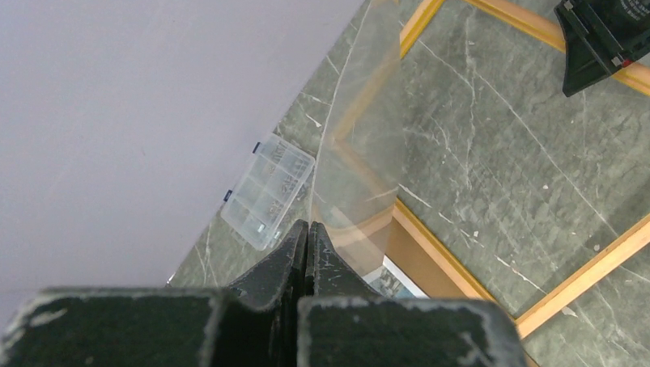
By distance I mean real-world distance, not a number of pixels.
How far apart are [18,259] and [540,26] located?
0.895 metres

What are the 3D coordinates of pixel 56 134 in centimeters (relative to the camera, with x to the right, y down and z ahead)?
(-38.5, -7.0, 49.6)

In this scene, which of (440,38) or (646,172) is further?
(440,38)

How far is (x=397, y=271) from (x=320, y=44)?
0.464 m

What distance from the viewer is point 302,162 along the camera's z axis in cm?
65.4

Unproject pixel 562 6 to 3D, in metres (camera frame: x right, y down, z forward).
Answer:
(0.268, -0.200, 0.391)

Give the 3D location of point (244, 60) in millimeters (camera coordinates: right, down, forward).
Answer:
(-142, -219, 620)

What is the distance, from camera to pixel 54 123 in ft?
1.595

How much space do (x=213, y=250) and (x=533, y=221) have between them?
610mm

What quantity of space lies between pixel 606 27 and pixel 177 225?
0.759 metres

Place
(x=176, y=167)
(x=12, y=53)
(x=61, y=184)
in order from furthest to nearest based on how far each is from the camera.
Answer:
(x=176, y=167) → (x=61, y=184) → (x=12, y=53)

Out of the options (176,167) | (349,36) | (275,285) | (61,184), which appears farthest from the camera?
(349,36)

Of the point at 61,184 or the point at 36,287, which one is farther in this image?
the point at 36,287

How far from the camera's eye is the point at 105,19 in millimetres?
455

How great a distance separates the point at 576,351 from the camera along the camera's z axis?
1.380 feet

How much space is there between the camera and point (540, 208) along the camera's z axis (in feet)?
1.560

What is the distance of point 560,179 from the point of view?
1.545 feet

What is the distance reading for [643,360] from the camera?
391 millimetres

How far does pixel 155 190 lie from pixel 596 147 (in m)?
0.711

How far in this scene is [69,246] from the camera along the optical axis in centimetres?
60.8

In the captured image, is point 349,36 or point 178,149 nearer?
point 178,149

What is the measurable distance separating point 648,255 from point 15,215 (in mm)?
860

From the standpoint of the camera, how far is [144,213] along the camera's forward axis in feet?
2.197
